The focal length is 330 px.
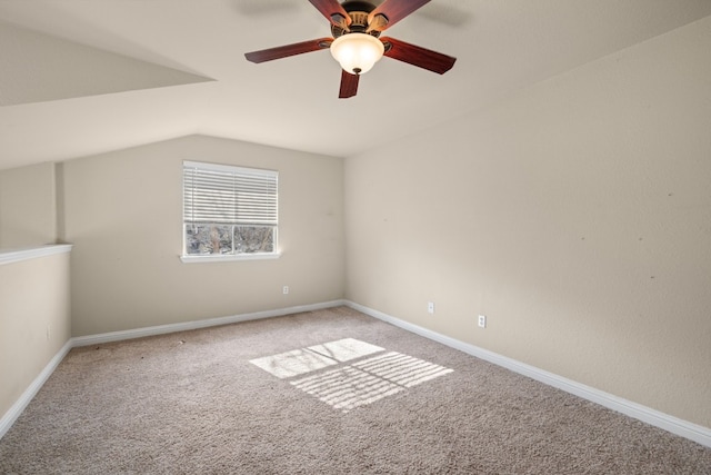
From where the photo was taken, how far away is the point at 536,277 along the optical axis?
2748 mm

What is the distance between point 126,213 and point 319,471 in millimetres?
3388

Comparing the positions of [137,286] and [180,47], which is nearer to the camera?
[180,47]

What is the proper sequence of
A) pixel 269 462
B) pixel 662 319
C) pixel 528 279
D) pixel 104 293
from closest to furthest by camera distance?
pixel 269 462, pixel 662 319, pixel 528 279, pixel 104 293

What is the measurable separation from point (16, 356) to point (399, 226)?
11.6 feet

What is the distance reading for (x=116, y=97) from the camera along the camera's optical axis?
2195 mm

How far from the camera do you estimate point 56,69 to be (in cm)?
186

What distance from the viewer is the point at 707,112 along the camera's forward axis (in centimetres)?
191

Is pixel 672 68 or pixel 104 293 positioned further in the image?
pixel 104 293

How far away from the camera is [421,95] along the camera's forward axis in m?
2.87

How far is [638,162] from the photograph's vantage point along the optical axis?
7.14ft

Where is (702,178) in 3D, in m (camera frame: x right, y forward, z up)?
(2.03, 1.93, 0.34)

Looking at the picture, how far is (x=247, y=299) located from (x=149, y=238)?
1.38m

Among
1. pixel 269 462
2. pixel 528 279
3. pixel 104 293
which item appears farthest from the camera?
pixel 104 293

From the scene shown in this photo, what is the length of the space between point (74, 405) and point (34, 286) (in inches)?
36.9

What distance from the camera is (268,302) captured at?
15.1ft

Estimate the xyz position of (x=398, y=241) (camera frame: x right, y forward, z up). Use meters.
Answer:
(0.54, 4.17, -0.06)

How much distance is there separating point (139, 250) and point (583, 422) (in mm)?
4357

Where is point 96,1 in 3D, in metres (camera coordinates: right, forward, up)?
(-1.23, 1.57, 1.12)

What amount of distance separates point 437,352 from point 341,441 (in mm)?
1643

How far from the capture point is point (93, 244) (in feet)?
11.5

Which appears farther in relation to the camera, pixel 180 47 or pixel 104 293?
pixel 104 293

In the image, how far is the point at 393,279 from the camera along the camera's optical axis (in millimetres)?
4266
